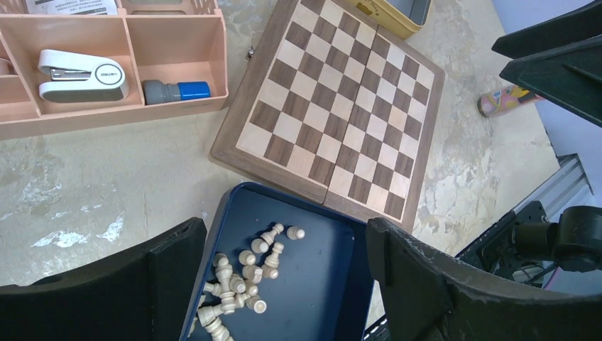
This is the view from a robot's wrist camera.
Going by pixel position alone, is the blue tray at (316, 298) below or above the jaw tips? below
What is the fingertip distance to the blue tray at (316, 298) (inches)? around 10.2 inches
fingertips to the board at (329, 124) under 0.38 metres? yes
